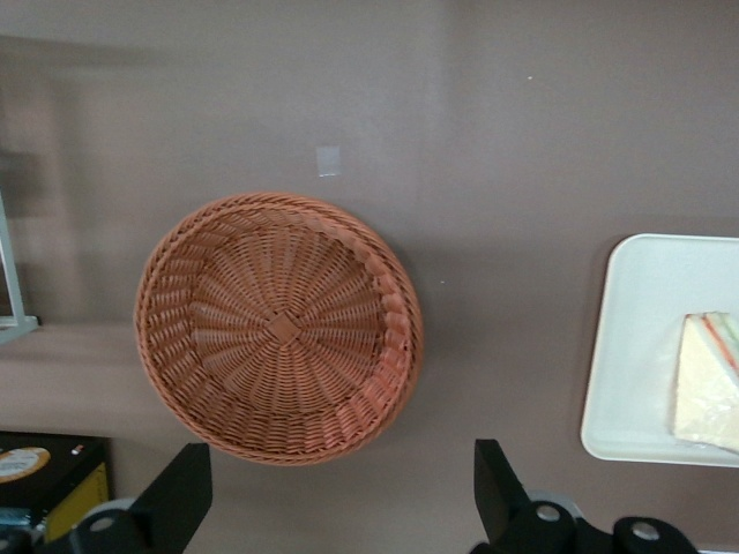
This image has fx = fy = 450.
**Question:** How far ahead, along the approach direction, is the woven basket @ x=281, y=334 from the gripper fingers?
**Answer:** about 33.1 centimetres

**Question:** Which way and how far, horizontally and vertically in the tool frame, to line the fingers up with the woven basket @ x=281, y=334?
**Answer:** left: 8.8 centimetres, then down: 5.9 centimetres

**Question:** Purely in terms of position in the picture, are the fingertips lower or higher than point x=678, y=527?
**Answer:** higher

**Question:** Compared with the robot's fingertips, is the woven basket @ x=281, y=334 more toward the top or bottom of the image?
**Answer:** top

